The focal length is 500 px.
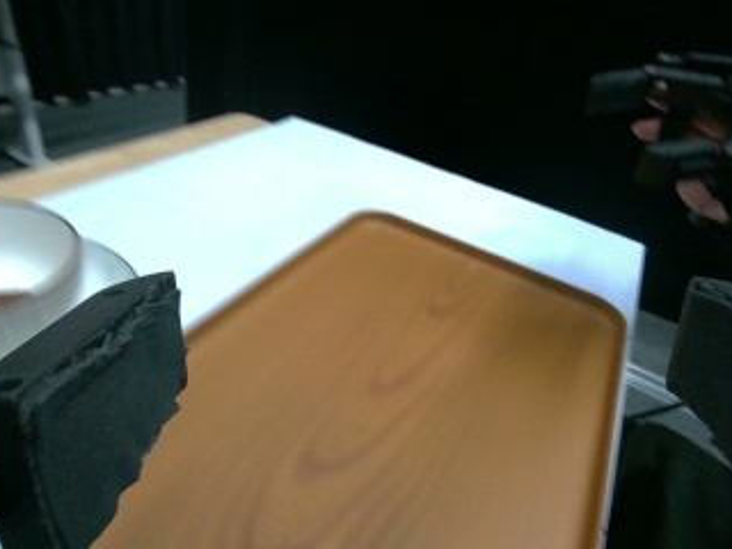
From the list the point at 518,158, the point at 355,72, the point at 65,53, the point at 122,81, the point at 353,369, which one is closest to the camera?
the point at 353,369

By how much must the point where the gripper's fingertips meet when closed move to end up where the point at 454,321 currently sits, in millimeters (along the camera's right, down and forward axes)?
(57, 30, 279)

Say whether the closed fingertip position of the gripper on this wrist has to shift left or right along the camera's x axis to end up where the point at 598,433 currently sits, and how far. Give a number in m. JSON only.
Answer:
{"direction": "right", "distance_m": 0.138}

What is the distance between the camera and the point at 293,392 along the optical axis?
30.7 cm

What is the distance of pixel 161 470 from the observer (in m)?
0.25

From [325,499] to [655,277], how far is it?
123.0 cm

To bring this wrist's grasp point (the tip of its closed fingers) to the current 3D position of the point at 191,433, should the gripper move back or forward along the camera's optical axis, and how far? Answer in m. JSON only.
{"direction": "forward", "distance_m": 0.159}

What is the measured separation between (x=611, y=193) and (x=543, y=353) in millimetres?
924

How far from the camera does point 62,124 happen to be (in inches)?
80.70

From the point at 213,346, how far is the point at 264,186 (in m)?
0.25

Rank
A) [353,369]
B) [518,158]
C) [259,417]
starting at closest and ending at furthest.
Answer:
[259,417] → [353,369] → [518,158]

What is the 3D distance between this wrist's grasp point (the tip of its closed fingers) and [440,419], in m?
0.21

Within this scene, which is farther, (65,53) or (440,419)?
(65,53)

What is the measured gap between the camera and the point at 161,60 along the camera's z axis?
2.48m

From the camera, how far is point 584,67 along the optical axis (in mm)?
1043

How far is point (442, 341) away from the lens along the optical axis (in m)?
0.37

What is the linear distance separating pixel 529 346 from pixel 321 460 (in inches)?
7.52

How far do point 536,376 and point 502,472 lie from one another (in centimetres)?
9.3

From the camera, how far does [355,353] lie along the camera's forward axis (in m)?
0.34

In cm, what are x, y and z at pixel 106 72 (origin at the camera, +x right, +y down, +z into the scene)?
(-117.7, -91.8, 227.2)

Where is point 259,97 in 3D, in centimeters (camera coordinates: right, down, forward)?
(-32.4, -54.2, 152.5)

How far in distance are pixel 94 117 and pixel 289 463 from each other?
232.7 cm

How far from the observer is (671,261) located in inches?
47.02

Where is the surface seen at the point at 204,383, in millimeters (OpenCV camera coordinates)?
(-97, 66, 302)

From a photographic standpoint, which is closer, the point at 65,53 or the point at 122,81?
the point at 65,53

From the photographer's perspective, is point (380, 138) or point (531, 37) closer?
point (531, 37)

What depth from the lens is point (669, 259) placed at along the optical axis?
1193mm
